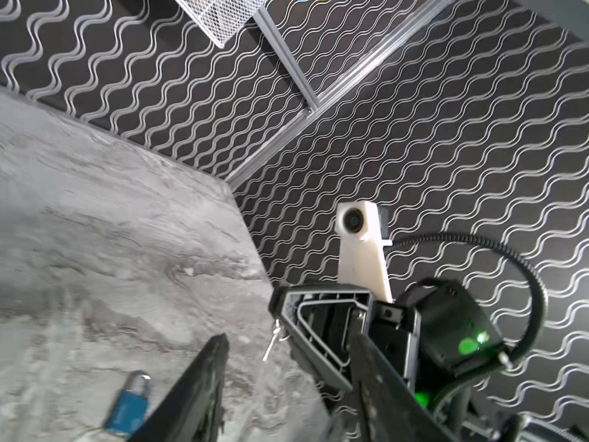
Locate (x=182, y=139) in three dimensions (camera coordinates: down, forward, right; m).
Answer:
(-0.211, 0.668, -0.312)

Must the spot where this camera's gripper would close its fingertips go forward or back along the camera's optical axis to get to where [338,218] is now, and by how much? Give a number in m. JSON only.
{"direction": "forward", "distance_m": 0.132}

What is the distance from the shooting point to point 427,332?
0.748 ft

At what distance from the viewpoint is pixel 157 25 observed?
0.440 metres

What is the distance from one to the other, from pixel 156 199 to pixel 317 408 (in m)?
0.589

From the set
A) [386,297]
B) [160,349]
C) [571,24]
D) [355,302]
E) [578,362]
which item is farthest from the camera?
[571,24]

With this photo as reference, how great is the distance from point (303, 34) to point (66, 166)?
566 millimetres

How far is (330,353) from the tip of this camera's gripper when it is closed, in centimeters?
8.1

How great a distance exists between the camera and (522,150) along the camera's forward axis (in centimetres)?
54.5

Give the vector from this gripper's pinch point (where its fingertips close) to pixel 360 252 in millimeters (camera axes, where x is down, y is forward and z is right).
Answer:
(-20, 126, 61)

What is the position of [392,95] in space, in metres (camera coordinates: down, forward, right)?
(-0.339, 0.703, 0.284)

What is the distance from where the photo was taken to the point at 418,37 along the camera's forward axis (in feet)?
2.274

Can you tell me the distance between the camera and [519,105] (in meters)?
0.556

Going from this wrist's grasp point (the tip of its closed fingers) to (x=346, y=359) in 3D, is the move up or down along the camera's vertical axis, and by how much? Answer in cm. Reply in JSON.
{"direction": "down", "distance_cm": 4.1}

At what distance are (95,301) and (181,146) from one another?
18.28 inches

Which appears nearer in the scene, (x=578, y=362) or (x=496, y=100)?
(x=578, y=362)

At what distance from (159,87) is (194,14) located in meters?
0.254

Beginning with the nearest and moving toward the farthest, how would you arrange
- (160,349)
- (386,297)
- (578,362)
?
1. (386,297)
2. (160,349)
3. (578,362)

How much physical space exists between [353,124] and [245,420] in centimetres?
72.1

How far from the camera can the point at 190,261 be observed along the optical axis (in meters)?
0.520

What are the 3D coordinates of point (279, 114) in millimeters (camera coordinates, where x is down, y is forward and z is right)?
(-320, 776, -49)

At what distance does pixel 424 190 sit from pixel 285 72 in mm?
470

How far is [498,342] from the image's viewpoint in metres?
0.213

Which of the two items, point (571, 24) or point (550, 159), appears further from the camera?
point (571, 24)

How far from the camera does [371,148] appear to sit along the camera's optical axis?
71.2 cm

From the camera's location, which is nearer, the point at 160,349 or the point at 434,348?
the point at 434,348

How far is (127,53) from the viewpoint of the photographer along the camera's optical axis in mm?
452
